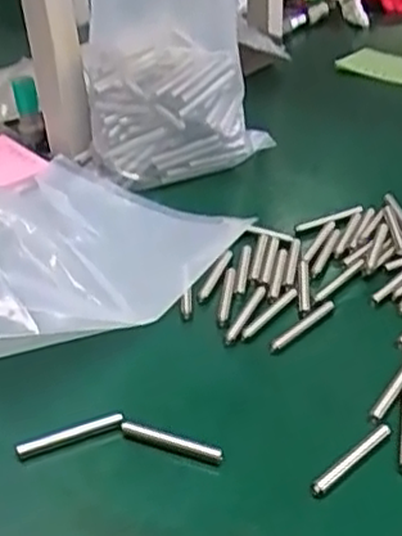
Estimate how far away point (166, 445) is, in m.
0.41
